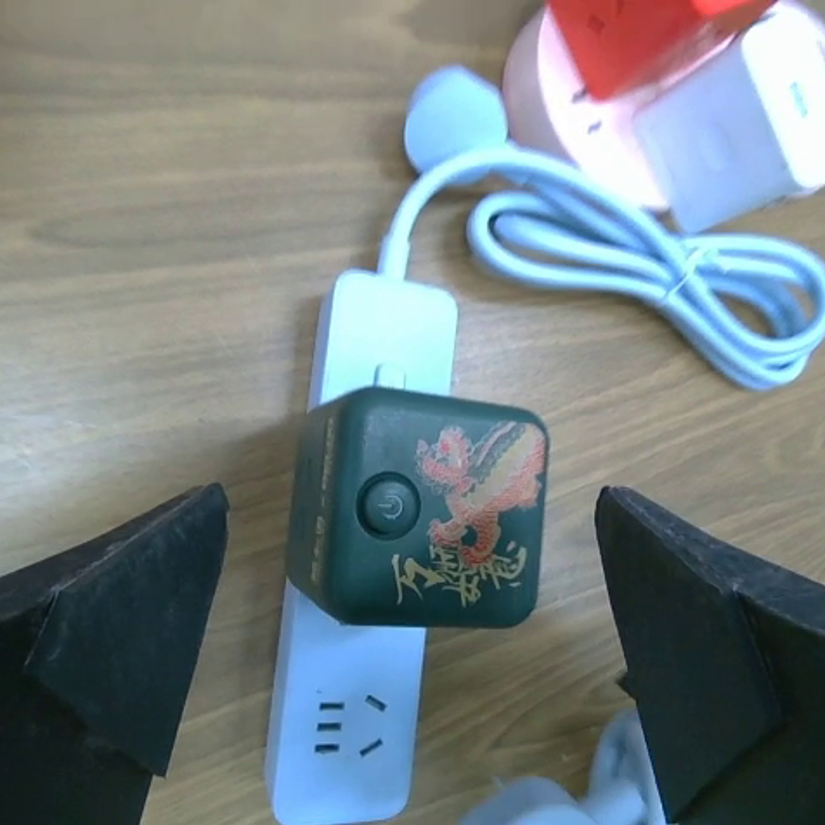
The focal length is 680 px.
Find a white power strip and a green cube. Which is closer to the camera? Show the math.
White power strip: pixel (347, 692), depth: about 21.2 cm
Green cube: pixel (420, 489), depth: about 16.2 cm
Depths: 16.2 < 21.2
Answer: green cube
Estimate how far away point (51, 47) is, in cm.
21.3
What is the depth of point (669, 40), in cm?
22.1
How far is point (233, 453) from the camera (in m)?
0.228
